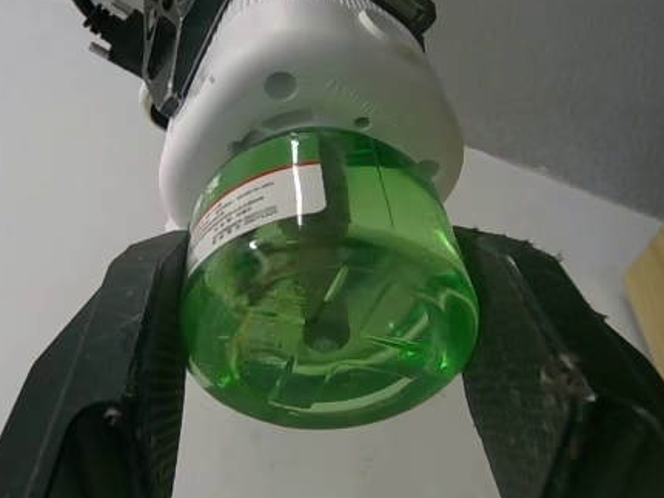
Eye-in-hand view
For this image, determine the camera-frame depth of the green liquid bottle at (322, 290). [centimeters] 8.2
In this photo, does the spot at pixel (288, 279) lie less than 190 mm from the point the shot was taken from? Yes
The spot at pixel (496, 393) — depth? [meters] 0.084
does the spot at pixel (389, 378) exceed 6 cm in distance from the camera Yes
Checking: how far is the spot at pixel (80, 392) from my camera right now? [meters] 0.063
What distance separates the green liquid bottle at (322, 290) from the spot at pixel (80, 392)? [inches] 1.3
